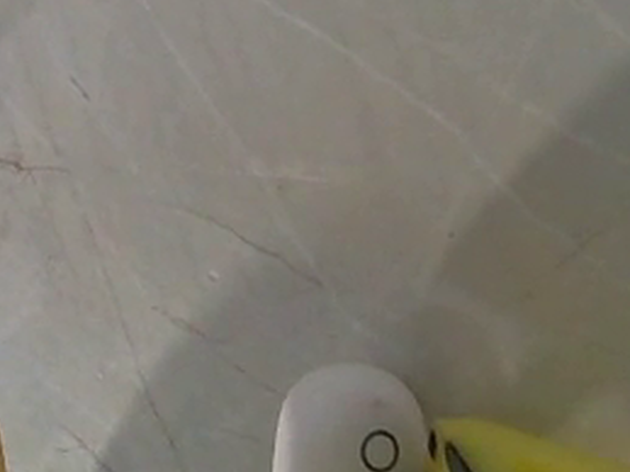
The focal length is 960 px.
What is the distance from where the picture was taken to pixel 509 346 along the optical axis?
9.7 centimetres

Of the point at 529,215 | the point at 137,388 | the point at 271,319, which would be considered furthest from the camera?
the point at 137,388

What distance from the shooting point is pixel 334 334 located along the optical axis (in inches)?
4.42

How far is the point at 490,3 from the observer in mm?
88

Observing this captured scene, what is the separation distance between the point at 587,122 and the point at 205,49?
4.8cm

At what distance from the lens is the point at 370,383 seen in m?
0.101

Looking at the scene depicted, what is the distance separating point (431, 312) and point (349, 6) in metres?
0.033

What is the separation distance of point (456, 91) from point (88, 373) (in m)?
0.083

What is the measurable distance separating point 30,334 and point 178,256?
0.045 m

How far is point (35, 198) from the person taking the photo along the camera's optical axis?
14.7 centimetres

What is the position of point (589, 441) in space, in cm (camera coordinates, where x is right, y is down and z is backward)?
(2.5, 1.9, -9.5)

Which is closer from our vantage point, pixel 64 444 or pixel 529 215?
pixel 529 215

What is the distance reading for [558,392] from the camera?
0.095 metres

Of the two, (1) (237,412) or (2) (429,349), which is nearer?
(2) (429,349)

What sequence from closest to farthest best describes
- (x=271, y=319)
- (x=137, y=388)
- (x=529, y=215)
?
(x=529, y=215) → (x=271, y=319) → (x=137, y=388)

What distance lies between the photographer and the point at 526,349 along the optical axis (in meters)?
0.096

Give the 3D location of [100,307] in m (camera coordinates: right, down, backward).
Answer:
(-0.032, 0.011, -0.143)

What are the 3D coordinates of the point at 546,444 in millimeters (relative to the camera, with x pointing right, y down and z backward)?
(20, 18, -89)

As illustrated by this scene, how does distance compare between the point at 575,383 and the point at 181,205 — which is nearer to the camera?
the point at 575,383

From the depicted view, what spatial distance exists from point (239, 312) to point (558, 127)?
51 millimetres

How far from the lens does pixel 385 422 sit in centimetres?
9.9

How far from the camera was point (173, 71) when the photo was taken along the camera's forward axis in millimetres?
118
